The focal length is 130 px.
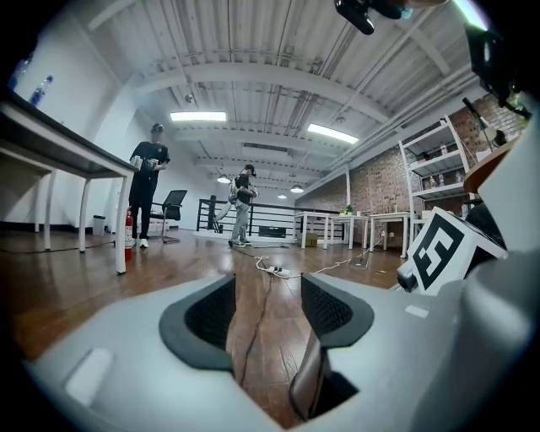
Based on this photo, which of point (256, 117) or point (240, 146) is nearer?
point (256, 117)

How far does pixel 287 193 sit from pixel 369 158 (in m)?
3.94

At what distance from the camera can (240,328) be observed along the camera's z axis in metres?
0.41

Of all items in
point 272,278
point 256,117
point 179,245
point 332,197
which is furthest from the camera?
point 332,197

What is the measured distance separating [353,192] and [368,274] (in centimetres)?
322.6

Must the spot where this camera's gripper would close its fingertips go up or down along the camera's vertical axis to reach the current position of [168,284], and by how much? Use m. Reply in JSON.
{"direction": "down", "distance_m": 0.405}

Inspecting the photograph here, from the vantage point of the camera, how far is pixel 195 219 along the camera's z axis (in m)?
5.16

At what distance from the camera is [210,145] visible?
12.869ft

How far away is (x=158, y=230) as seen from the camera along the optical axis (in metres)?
2.71

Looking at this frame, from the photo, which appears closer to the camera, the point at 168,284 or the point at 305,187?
the point at 168,284

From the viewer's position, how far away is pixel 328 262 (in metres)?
1.49

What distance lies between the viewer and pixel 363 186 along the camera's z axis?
3113 mm

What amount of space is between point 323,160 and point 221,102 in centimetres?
374.7

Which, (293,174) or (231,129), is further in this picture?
(293,174)

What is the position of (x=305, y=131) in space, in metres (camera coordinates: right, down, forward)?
(0.949, -2.228, 3.049)

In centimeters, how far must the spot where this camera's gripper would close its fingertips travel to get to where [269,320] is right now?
57.3

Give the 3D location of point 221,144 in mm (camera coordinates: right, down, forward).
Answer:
(-1652, -2338, 3891)

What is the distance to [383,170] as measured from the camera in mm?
2428

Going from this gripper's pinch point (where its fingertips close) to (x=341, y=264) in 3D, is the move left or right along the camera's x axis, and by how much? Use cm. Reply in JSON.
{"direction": "right", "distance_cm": 87.4}

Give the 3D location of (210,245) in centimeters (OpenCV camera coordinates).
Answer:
(-104.7, 56.4, 209.1)

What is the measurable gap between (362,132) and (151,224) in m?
5.89

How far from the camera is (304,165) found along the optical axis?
499.5cm

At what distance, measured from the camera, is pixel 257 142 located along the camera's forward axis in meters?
3.26

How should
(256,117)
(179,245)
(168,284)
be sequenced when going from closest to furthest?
(168,284) < (179,245) < (256,117)

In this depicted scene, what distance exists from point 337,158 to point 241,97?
10.448ft

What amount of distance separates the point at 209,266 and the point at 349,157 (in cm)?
432.5

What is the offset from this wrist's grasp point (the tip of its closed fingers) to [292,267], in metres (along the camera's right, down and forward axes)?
(0.230, 0.531, 1.175)
